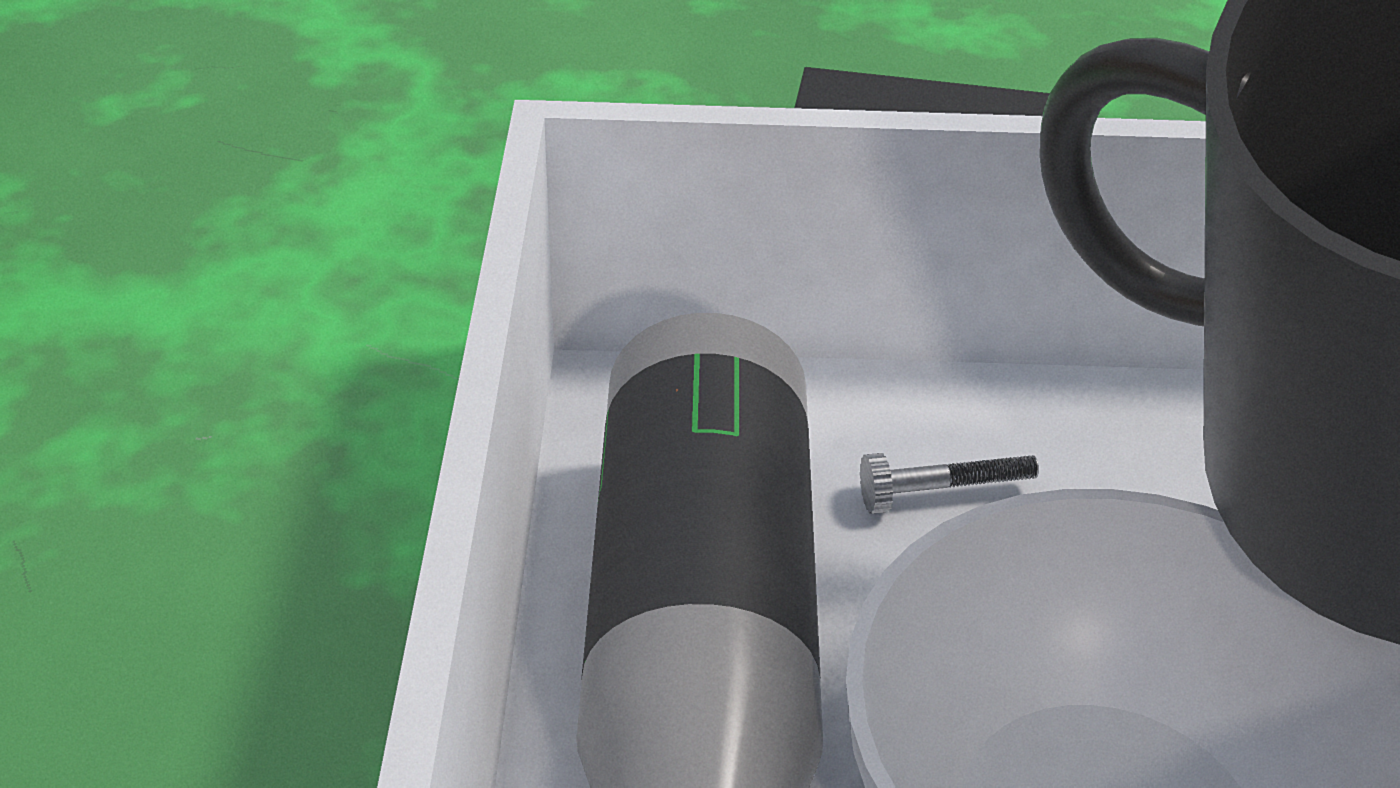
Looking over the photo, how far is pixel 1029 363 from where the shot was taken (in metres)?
0.444

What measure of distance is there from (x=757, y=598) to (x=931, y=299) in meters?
0.140

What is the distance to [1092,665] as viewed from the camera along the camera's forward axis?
1.156 feet

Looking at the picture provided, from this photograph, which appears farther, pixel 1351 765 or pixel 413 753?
pixel 1351 765

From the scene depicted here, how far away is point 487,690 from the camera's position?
0.319 meters

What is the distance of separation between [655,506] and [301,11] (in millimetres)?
329

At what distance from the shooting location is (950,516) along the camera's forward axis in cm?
40.0

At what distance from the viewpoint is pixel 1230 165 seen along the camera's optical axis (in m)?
0.253

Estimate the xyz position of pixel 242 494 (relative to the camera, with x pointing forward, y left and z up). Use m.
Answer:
(0.403, 0.112, -0.025)

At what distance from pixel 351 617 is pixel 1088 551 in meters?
0.164

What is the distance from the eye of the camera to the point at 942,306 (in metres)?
0.432

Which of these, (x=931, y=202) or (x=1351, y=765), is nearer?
(x=1351, y=765)

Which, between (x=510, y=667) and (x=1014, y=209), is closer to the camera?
(x=510, y=667)

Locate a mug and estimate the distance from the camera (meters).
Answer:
(1276, 277), 0.255 meters

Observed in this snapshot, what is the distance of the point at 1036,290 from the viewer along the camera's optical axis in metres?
0.428

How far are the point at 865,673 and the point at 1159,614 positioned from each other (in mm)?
77

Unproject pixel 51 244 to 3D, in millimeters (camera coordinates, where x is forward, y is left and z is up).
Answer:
(480, 189, 43)

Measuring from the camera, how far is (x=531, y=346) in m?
0.384
